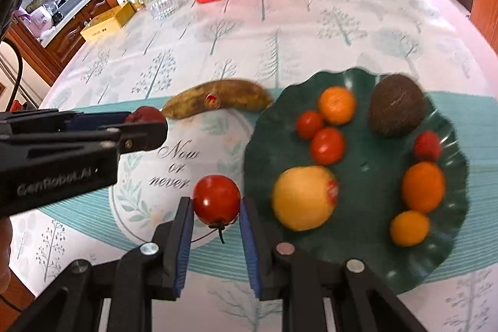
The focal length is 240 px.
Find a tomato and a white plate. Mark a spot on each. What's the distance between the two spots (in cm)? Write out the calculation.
Tomato: pixel (217, 199), depth ≈ 11.8 cm
White plate: pixel (137, 205), depth ≈ 26.9 cm
Gap across the image ≈ 10.7 cm
Depth gap = 26.9 - 11.8 = 15.1 cm
Straight-line distance = √(gap across the image² + depth gap²) = √(10.7² + 15.1²) = 18.5 cm
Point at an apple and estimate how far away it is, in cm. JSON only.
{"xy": [144, 114], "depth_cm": 18.1}
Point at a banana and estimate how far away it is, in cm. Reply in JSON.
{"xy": [219, 100], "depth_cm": 28.4}
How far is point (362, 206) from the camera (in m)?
0.179
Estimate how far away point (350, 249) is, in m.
0.162
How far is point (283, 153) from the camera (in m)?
0.231
